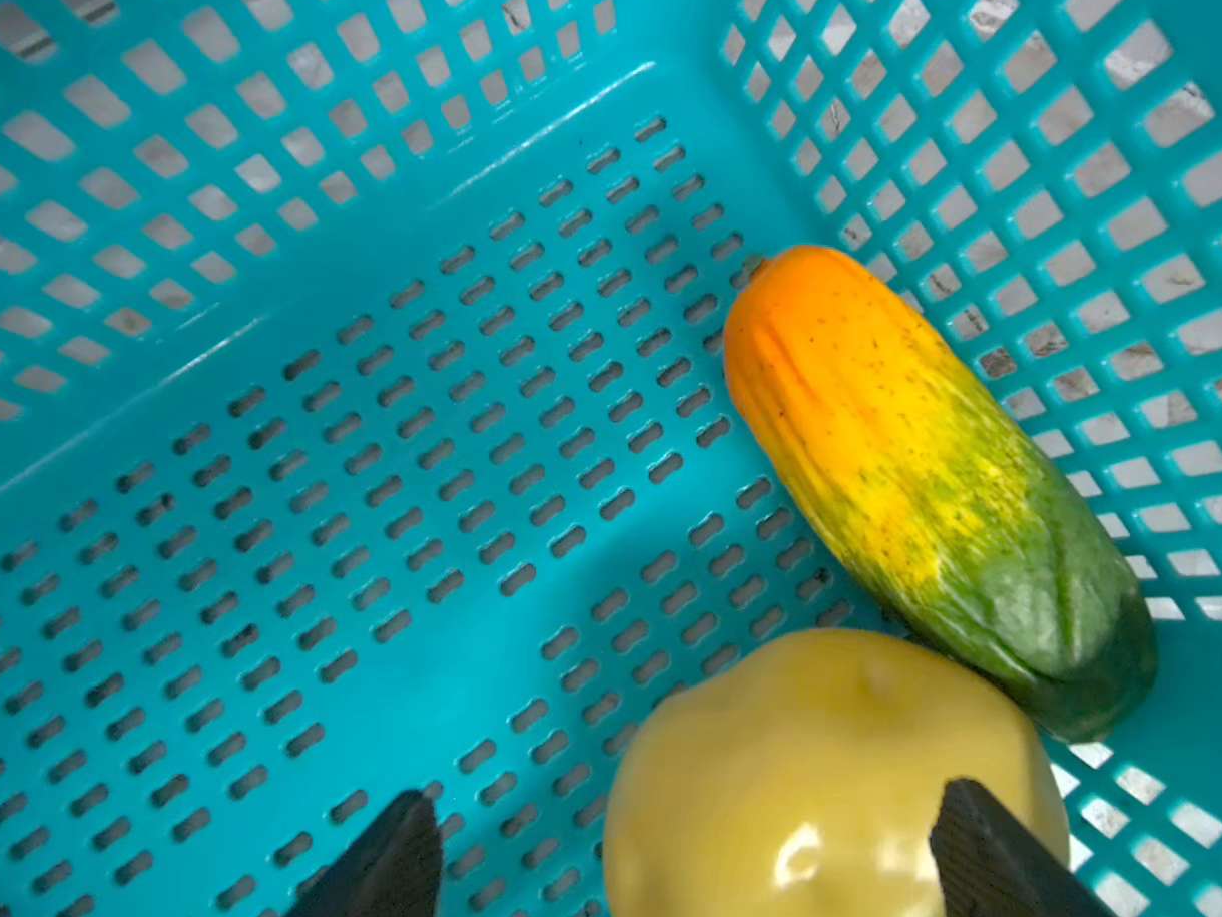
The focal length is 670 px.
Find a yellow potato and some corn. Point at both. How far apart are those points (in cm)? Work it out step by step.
Yellow potato: pixel (798, 812), depth ≈ 12.0 cm
Corn: pixel (910, 456), depth ≈ 13.5 cm
Gap in the image plane ≈ 6.4 cm
Depth gap = 13.5 - 12.0 = 1.5 cm
Straight-line distance = √(gap in the image plane² + depth gap²) = √(6.4² + 1.5²) = 6.6 cm
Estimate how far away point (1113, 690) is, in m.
0.14
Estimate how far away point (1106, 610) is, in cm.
13.6
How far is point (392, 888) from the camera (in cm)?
7.9
